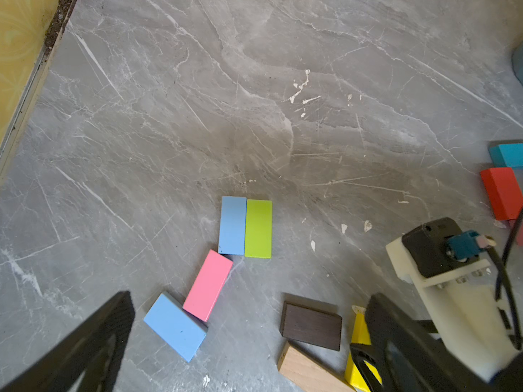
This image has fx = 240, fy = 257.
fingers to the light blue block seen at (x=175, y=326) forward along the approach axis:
86 mm
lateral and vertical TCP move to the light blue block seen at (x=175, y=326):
left: 69 mm / down: 152 mm
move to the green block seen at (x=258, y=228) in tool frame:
right: 16 mm / down: 90 mm / forward: 153 mm
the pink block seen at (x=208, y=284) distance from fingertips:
174 mm
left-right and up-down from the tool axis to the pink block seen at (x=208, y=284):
left: 39 mm / down: 127 mm
